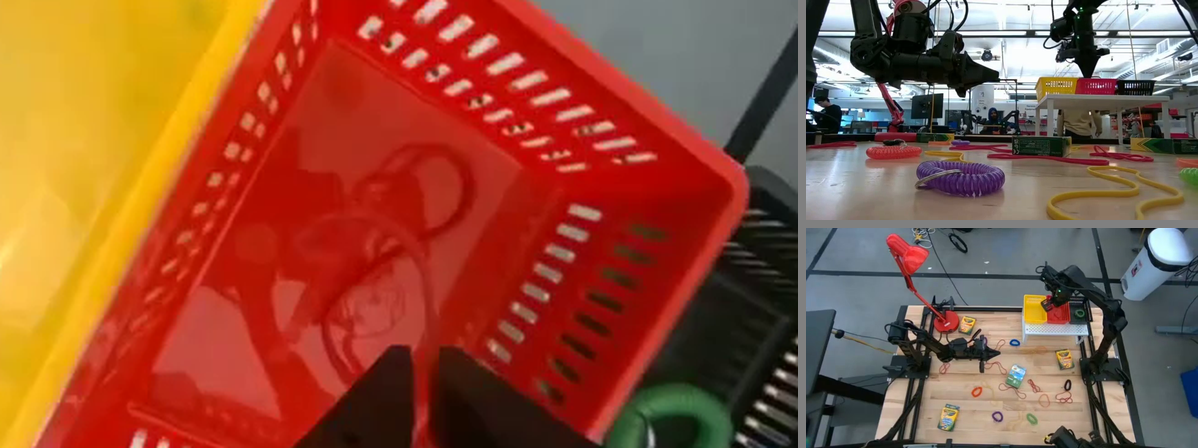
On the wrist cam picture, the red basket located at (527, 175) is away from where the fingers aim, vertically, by 0.7 in up.
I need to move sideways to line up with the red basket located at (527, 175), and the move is 1.4 in to the right.
